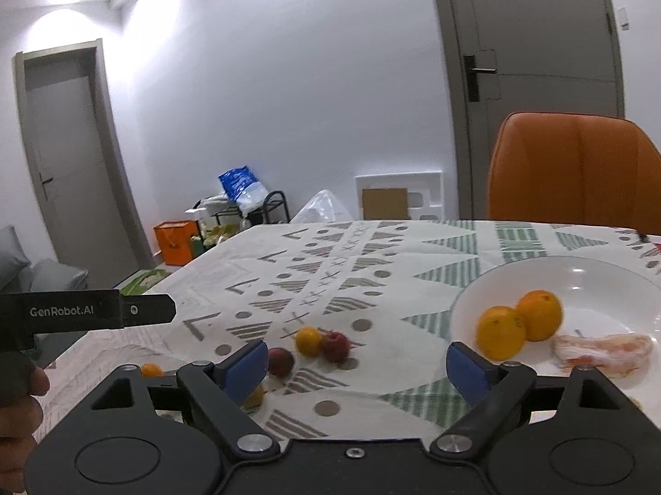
If this photo were rotated 180 degrees, would the small orange at pixel 146,366 end up right of centre?
yes
If the dark red stemmed fruit at pixel 336,346 and the small orange at pixel 146,366 were packed into a tray keeping their left-to-right order from the photo, which end would the small orange at pixel 146,366 go in, right or left?
left
Hit the white plate at pixel 605,299 from its right side, as seen in the image: would it move toward the picture's middle?
yes
